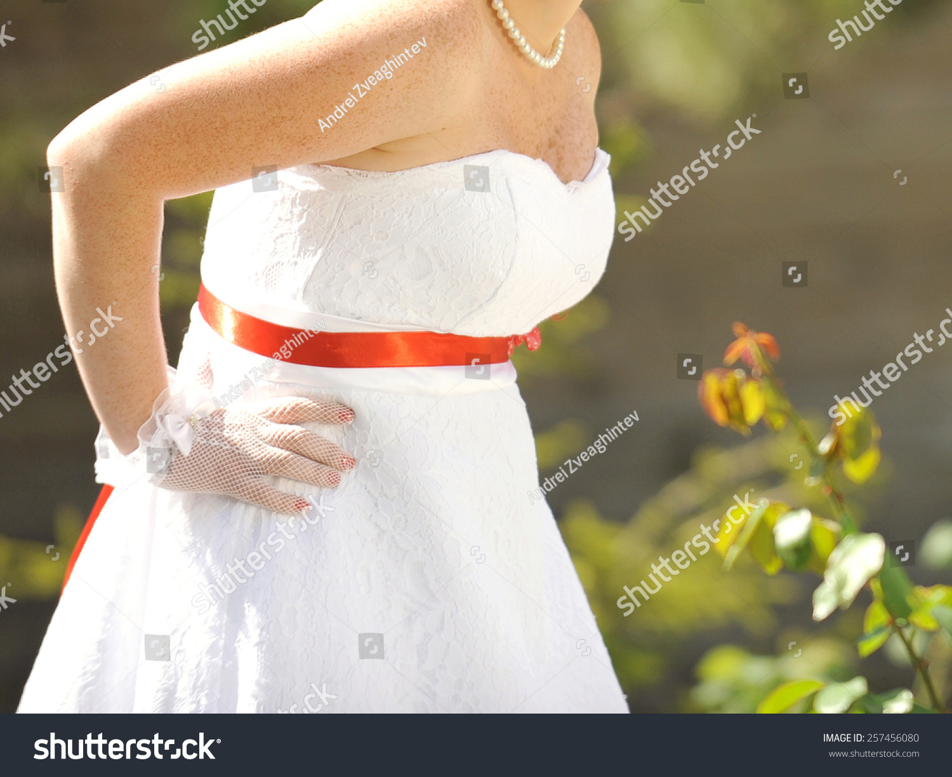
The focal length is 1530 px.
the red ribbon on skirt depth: 1.188 m
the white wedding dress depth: 1.205 m
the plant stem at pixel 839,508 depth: 1.460 m
